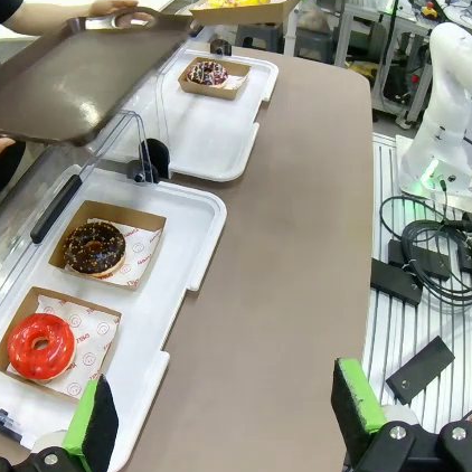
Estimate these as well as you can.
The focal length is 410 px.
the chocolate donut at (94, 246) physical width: 0.093 m.
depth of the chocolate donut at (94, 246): 0.596 m.
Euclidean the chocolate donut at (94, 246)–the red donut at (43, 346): 0.169 m.
